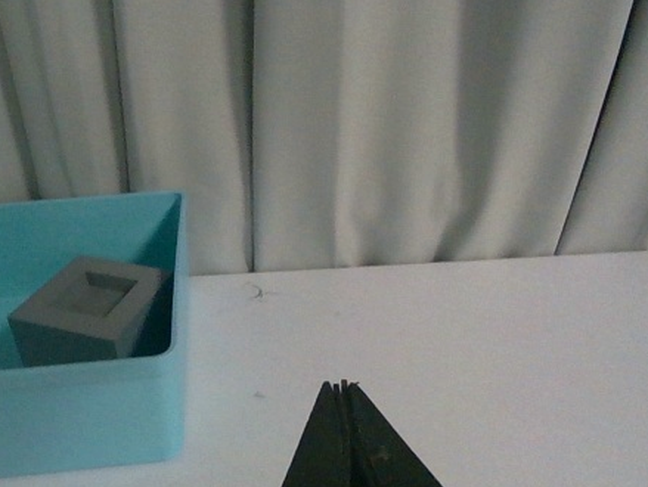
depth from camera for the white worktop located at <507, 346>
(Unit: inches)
~20.7 in
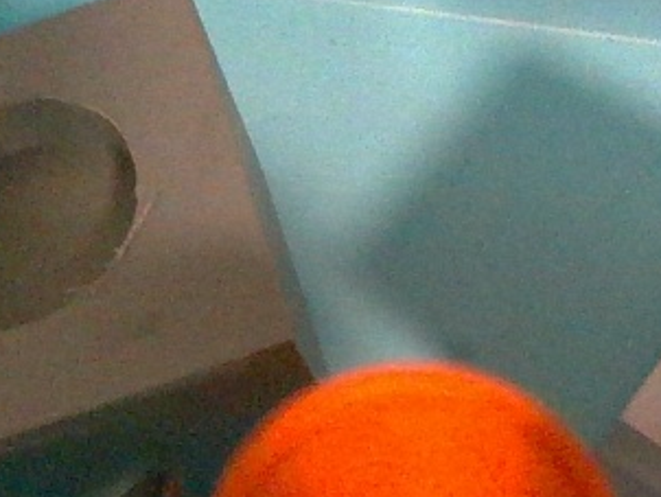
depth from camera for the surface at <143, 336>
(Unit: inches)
~6.0 in
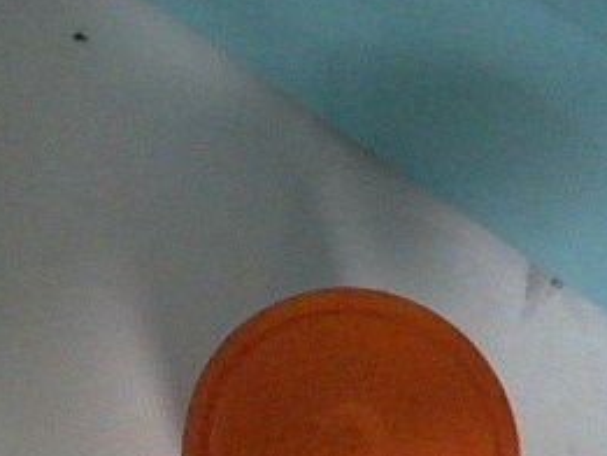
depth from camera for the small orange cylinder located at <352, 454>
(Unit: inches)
~4.9 in
